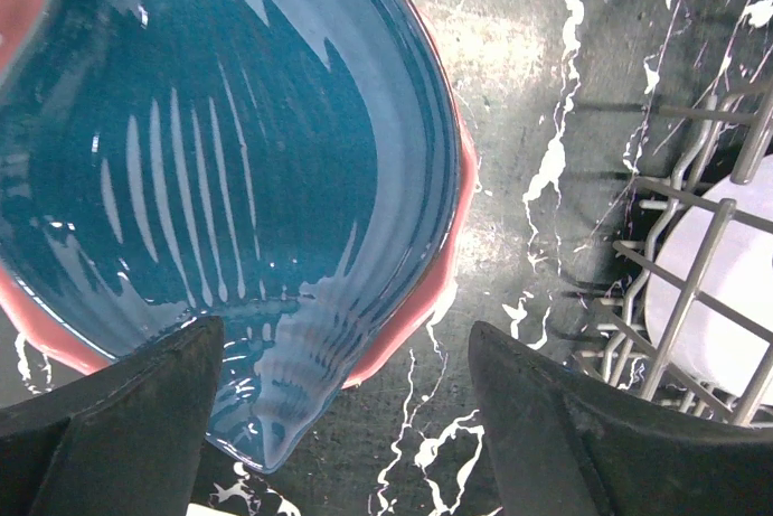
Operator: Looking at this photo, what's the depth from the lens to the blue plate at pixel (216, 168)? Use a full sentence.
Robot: Measured from the camera, the blue plate at pixel (216, 168) is 17.5 cm away.
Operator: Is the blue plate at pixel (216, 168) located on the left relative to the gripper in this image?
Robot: Yes
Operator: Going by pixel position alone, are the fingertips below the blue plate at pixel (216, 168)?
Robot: Yes.
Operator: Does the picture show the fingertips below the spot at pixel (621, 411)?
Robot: No.
